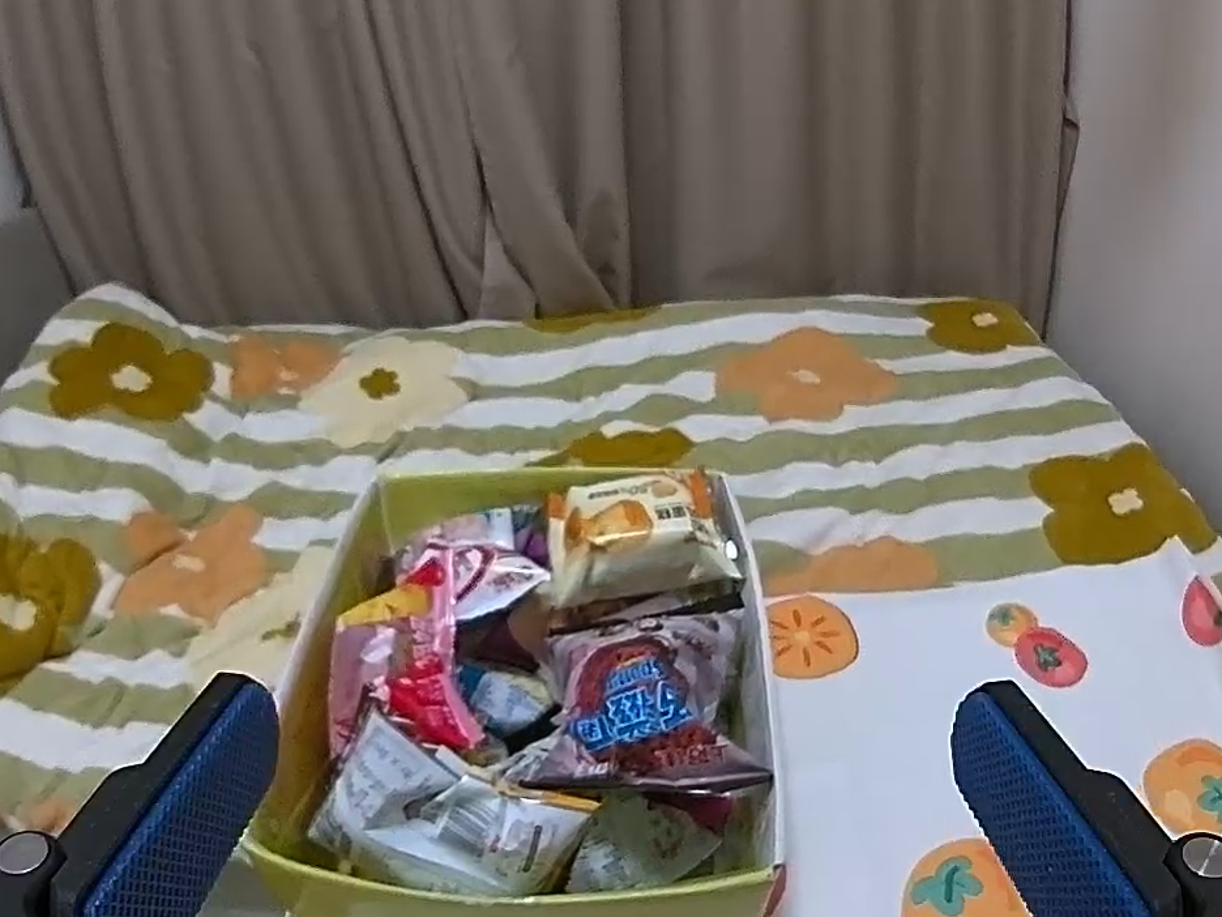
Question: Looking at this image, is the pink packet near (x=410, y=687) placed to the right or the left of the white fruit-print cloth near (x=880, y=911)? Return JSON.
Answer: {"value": "left"}

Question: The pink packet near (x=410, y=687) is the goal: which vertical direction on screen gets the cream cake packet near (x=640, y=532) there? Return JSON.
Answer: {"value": "down"}

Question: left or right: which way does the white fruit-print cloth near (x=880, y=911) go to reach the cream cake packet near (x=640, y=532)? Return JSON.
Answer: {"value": "left"}

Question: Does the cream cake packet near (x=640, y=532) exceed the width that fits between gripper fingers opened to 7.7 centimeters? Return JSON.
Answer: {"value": true}

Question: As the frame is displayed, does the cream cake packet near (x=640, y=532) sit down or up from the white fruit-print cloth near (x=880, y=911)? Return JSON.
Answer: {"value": "up"}

